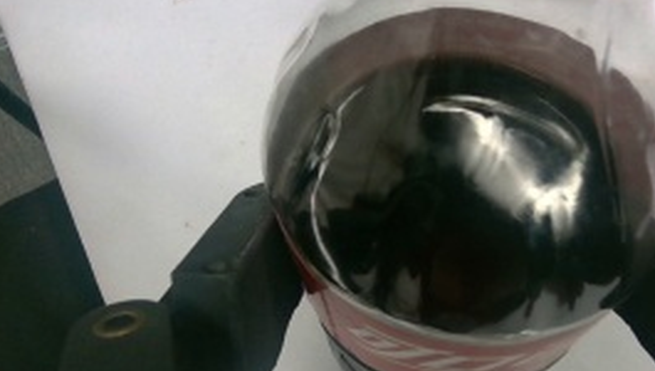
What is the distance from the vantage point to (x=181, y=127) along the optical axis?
0.830 feet

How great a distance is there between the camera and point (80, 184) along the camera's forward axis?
9.73 inches

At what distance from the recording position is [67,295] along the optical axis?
1.062 ft

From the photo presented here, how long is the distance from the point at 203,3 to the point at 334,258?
0.812ft

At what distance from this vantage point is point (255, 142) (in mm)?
242

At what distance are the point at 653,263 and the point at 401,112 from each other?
47mm

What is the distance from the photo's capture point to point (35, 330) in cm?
31.6

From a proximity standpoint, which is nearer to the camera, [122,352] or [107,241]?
[122,352]

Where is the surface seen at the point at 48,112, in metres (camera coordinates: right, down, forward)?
(-0.128, -0.034, 0.270)

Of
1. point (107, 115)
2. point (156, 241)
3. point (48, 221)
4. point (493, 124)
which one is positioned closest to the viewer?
point (493, 124)

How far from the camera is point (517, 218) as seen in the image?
6.5cm

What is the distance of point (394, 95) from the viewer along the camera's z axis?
0.069 metres

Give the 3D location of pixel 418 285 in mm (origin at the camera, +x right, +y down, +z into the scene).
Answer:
(12, 13, 69)

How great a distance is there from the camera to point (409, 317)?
0.070 metres

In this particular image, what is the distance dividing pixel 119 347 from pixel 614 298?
64 millimetres

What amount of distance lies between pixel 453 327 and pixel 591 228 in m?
0.022

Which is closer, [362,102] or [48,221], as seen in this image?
[362,102]
